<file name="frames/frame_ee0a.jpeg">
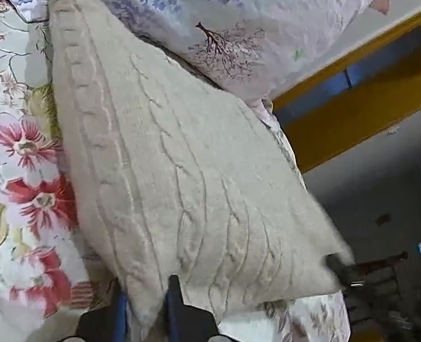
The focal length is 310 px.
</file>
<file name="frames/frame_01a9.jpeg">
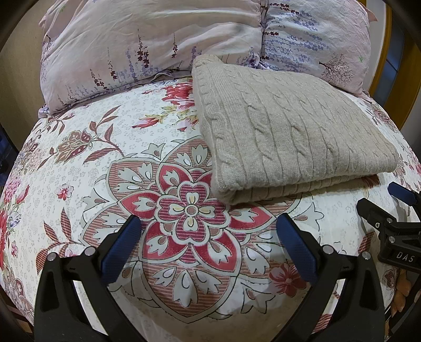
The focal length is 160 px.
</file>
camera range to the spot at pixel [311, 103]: 118 millimeters.
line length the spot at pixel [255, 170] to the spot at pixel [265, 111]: 45 millimeters.
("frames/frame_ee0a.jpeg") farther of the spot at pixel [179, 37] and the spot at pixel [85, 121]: The spot at pixel [179, 37].
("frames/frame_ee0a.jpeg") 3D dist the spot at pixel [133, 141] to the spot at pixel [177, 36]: 232 millimeters.
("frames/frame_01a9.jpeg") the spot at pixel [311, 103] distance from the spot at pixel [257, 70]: 80 millimeters.
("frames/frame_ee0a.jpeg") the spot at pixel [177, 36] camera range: 315 millimeters.
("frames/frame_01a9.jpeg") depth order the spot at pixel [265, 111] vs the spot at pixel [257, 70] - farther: The spot at pixel [257, 70].
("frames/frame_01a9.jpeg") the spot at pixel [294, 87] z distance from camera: 136 millimeters.
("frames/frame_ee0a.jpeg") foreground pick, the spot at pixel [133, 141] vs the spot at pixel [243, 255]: The spot at pixel [133, 141].
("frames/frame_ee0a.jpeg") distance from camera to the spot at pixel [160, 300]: 105 millimeters.
